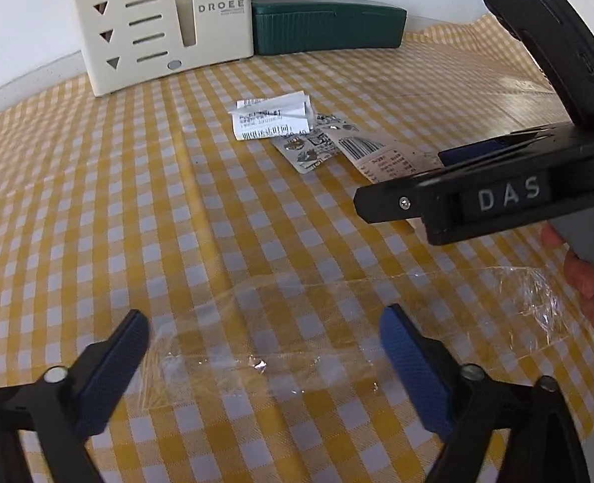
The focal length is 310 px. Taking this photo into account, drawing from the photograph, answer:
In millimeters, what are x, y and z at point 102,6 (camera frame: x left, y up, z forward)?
(193, 241, 197)

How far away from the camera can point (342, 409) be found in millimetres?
112

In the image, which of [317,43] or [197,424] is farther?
[317,43]

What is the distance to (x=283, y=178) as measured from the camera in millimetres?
192

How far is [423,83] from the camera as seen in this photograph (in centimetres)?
32.4

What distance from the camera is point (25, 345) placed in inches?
4.23

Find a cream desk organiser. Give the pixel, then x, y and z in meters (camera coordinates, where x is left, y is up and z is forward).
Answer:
(161, 28), at (0.142, 0.233, 0.251)

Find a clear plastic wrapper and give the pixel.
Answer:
(316, 332)

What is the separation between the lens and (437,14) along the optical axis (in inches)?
18.57

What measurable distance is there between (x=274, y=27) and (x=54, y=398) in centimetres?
40.6

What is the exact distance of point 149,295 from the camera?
13.6 centimetres

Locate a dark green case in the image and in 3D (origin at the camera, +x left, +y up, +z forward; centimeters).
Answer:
(326, 25), at (-4.8, 28.9, 34.0)

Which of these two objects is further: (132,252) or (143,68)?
(143,68)

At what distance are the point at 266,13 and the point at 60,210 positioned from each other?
12.57 inches

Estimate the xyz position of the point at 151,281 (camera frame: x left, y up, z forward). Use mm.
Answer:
(72, -21, 141)

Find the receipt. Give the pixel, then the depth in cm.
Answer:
(271, 117), 19.9 cm

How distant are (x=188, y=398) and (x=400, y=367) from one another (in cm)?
8.4

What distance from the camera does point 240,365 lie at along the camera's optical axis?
0.120 meters

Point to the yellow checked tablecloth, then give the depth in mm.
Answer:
(67, 217), 162 mm

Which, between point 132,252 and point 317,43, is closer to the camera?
point 132,252

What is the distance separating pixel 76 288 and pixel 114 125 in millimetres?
174

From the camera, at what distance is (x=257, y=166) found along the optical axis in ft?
0.652
